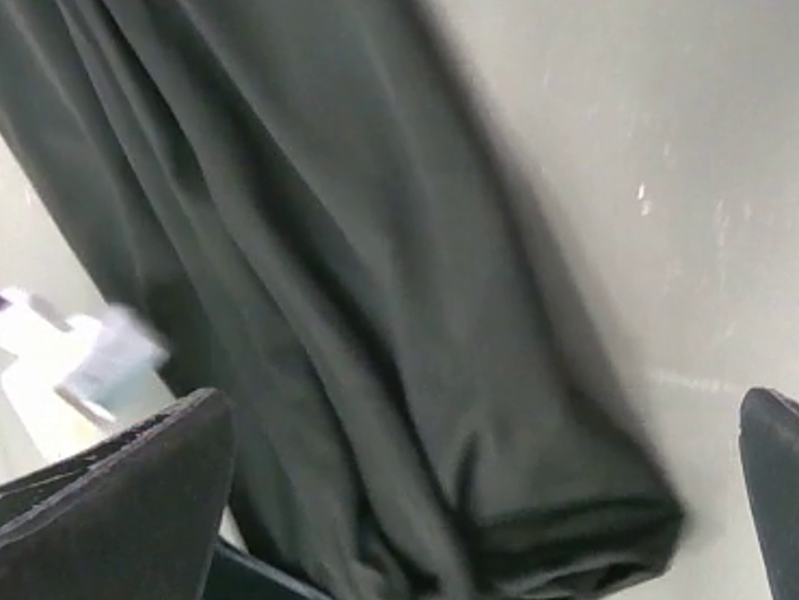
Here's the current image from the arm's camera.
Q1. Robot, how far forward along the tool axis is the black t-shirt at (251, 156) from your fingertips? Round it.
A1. roughly 16 cm

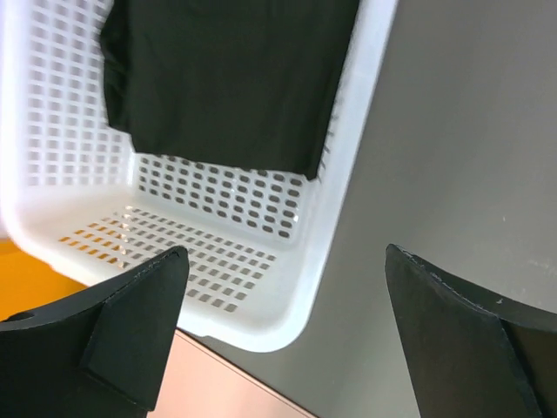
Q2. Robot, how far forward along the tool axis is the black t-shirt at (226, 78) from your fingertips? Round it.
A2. roughly 17 cm

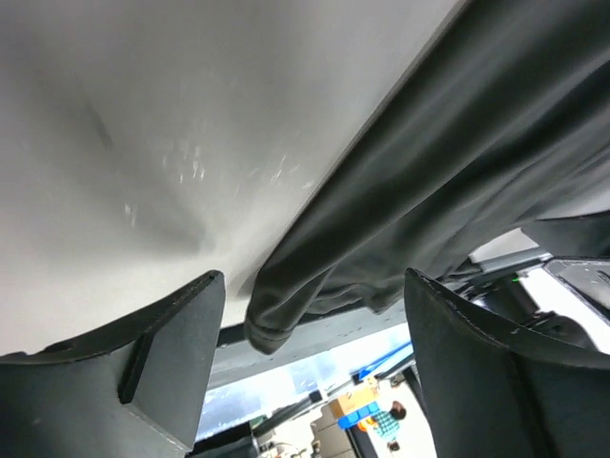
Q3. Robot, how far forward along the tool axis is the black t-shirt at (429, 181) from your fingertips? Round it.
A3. roughly 3 cm

